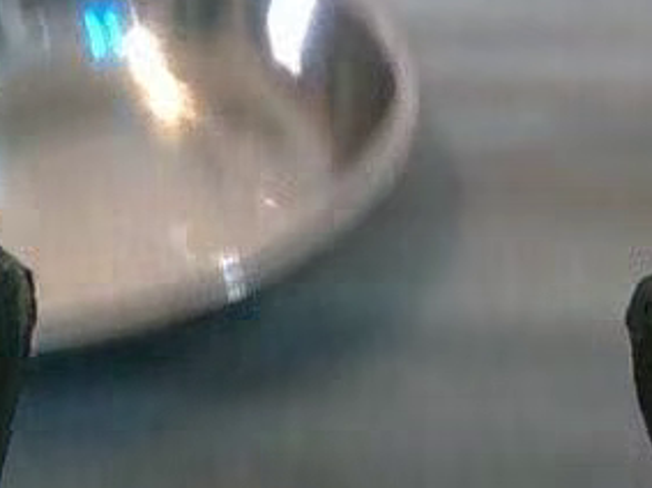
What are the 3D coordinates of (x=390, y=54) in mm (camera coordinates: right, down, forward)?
(14, -41, 203)

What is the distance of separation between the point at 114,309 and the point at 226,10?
10.7cm

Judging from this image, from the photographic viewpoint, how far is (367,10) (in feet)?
0.704

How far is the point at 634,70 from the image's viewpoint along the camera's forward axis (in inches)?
9.96

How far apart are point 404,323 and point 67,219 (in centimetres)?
7.9

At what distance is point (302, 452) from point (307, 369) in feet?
0.060

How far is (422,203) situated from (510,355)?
4.8 cm

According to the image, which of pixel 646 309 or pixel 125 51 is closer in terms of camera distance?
pixel 646 309

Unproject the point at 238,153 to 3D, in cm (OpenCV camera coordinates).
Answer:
(-2.0, -2.1, 21.2)

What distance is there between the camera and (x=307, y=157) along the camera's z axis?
207 millimetres

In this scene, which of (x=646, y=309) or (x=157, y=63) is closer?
(x=646, y=309)

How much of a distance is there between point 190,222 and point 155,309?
0.049 meters

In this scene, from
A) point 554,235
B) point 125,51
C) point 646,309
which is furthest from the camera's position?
point 125,51

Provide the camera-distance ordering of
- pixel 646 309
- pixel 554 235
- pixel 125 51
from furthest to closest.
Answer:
pixel 125 51, pixel 554 235, pixel 646 309

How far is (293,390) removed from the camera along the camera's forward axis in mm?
166

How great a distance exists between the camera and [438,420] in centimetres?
16.0

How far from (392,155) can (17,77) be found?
117 mm

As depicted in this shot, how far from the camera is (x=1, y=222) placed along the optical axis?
0.202 metres

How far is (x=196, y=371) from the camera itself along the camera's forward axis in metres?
0.169

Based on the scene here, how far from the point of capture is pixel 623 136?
0.228 metres

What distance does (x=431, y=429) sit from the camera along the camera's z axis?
158 millimetres

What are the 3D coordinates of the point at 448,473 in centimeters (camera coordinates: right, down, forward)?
(1.9, 3.7, 15.1)
